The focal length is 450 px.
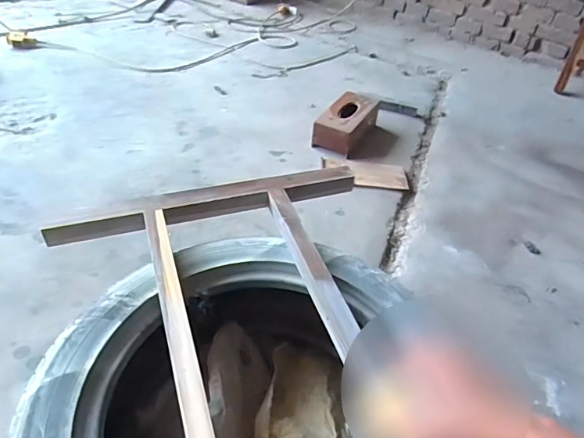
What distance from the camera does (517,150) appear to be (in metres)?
1.514

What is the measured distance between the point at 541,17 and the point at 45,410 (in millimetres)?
2348

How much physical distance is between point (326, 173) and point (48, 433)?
23.55 inches

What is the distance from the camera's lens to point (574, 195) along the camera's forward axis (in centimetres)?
130.4

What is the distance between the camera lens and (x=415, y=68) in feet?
6.582

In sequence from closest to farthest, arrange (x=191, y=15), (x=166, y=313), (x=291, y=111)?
1. (x=166, y=313)
2. (x=291, y=111)
3. (x=191, y=15)

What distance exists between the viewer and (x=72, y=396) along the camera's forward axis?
22.88 inches

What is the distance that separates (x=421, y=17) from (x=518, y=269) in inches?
67.38

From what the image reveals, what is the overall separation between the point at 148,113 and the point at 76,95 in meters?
0.327

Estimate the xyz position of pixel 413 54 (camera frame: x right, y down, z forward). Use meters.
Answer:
(0.584, -0.787, 2.104)

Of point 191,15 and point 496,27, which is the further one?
point 191,15

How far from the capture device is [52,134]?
1.454 metres

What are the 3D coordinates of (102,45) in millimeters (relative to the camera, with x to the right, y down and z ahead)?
(-844, -774, 2074)

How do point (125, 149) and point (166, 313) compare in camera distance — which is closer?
point (166, 313)

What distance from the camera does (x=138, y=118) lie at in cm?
152.1

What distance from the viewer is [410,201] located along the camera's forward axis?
1273mm

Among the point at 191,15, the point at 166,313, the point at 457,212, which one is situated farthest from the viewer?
the point at 191,15

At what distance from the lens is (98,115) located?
61.01 inches

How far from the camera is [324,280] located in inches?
26.87

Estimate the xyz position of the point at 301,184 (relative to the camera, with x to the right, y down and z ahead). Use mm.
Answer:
(19, -67, 859)

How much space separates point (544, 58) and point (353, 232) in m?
1.600

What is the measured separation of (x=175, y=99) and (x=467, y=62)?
134.3 centimetres

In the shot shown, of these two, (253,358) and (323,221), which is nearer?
(253,358)
